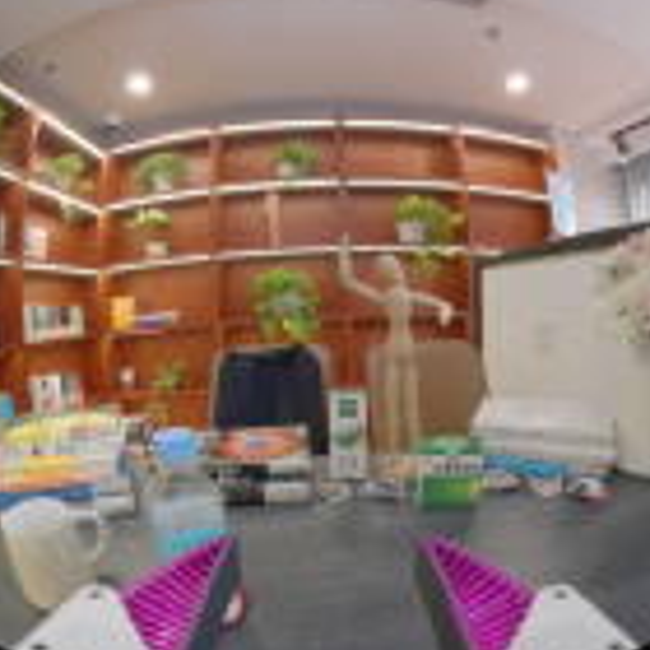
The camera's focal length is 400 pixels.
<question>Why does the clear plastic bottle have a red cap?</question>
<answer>The bottle's cap is actually light blue, not red.</answer>
<question>how far away is the pale mug at 48,550 from the camera in this shot
Measure in metres. Format: JSON</question>
<answer>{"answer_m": 0.25}</answer>
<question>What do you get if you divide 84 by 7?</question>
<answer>12.</answer>
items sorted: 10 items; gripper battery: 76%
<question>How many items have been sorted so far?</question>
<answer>10 items.</answer>
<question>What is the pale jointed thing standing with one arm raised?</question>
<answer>A wooden mannequin figure.</answer>
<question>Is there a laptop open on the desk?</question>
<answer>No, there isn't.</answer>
